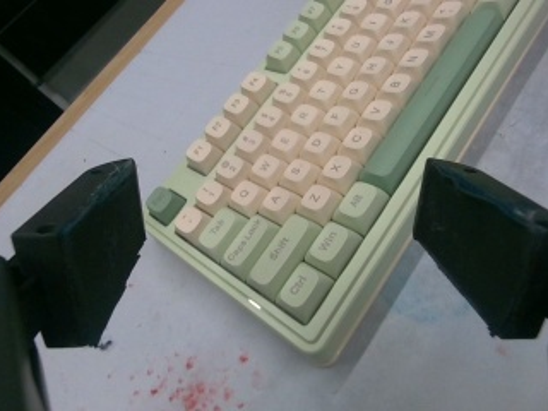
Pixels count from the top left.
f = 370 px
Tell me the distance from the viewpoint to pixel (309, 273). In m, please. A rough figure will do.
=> 0.16 meters
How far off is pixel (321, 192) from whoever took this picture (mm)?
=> 180 millimeters
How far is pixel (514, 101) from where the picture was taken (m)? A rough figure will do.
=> 0.20 meters
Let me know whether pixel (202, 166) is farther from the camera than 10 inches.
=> no
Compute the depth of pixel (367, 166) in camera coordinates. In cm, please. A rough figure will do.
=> 18 centimeters
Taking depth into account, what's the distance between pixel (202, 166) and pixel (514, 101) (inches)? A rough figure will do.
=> 7 inches
